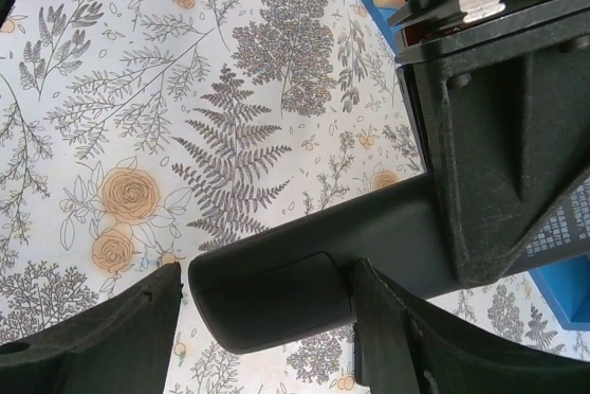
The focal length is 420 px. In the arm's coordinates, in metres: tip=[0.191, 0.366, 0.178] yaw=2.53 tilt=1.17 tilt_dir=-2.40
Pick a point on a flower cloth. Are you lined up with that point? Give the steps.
Flower cloth: at (161, 110)
Going straight down, the gripper lands at: (263, 272)
Gap right in the picture ≈ -0.012 m
Gap up in the picture ≈ 0.136 m
Picture right, in the arm's axes = (cos(yaw), sin(yaw)) = (cos(2.53), sin(2.53)) = (-0.819, 0.574)
Picture up, in the arm's axes = (-sin(yaw), cos(yaw)) = (-0.574, -0.819)
Move = gap right * picture right + gap up * picture up = -0.012 * (-0.819, 0.574) + 0.136 * (-0.574, -0.819) = (-0.068, -0.118) m
Target = tip + move = (0.191, 0.366) + (-0.068, -0.118) = (0.123, 0.248) m
Length of the move = sqrt((-0.068)^2 + (-0.118)^2) = 0.136 m
Lined up (within 0.02 m)? 0.136 >= 0.02, so no
